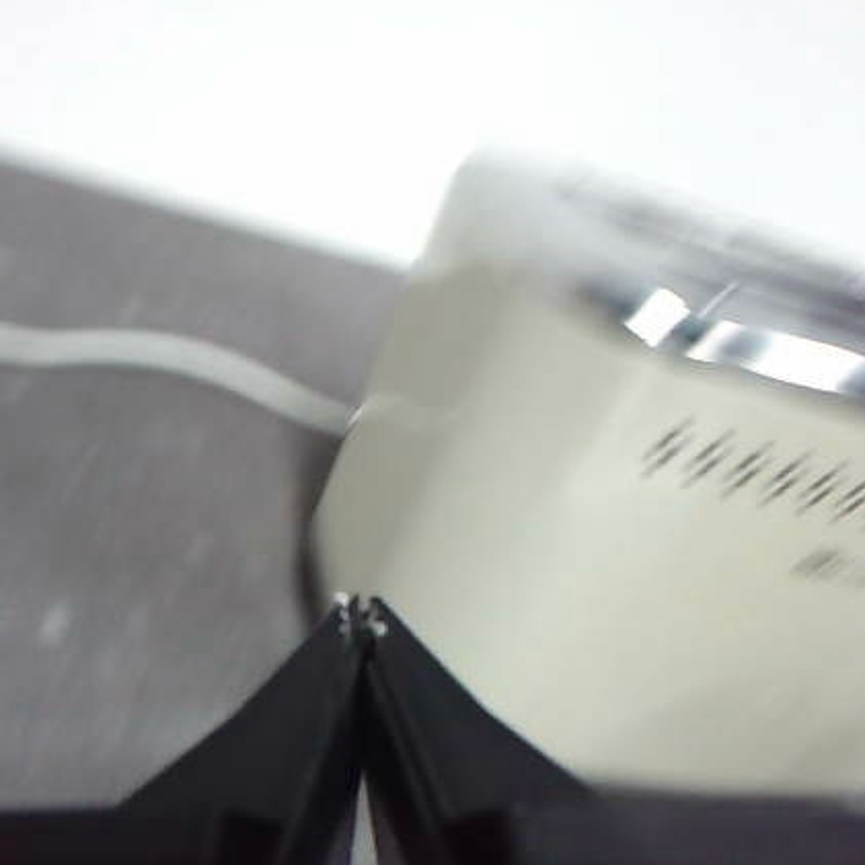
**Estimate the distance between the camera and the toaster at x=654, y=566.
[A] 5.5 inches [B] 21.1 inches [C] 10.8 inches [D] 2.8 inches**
[C]

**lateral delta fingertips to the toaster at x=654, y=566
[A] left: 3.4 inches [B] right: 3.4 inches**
[B]

